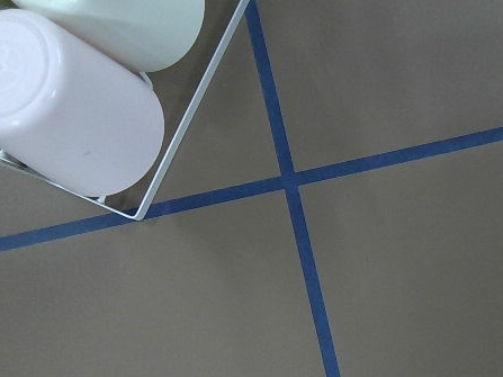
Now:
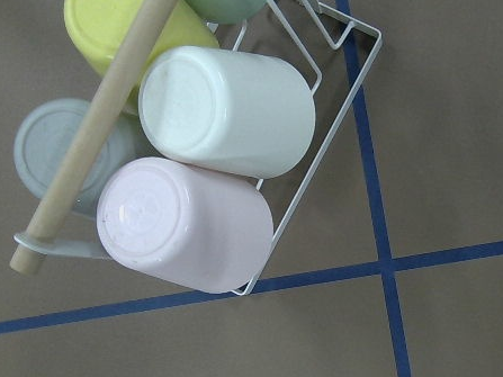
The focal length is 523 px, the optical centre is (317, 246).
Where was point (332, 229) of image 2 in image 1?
[230, 145]
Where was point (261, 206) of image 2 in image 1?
[149, 94]
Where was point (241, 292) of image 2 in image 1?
[132, 214]
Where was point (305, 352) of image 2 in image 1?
[208, 278]
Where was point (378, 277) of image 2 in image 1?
[281, 192]
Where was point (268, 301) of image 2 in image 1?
[164, 225]
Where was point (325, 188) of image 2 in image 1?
[220, 102]
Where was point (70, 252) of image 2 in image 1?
out of view
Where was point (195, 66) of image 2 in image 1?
out of view
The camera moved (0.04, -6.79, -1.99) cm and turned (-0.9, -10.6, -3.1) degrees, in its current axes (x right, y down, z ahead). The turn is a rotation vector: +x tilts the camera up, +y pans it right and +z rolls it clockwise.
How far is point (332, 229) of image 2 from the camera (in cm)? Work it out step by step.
Match in image 1: (230, 145)
Lens distortion: small
Without the rotation = (230, 145) rotated by (0.9, 10.6, 3.1) degrees = (333, 136)
Shift in y = 136 − 229 = -93 px
Pixels from centre = 136 − 246 = -110 px
Depth = (focal length × move down − pixels from centre × move ahead) / shift = (523 × (-6.79) − (-110) × (-1.99)) / (-93) = (-3551.17 − 218.9) / (-93) = -3770.07 / (-93) = 40.5 cm
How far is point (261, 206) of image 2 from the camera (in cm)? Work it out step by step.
Match in image 1: (149, 94)
Lens distortion: small
Without the rotation = (149, 94) rotated by (0.9, 10.6, 3.1) degrees = (259, 85)
Shift in y = 85 − 206 = -121 px
Pixels from centre = 85 − 246 = -161 px
Depth = (focal length × move down − pixels from centre × move ahead) / shift = (523 × (-6.79) − (-161) × (-1.99)) / (-121) = (-3551.17 − 320.39) / (-121) = -3871.56 / (-121) = 32.0 cm
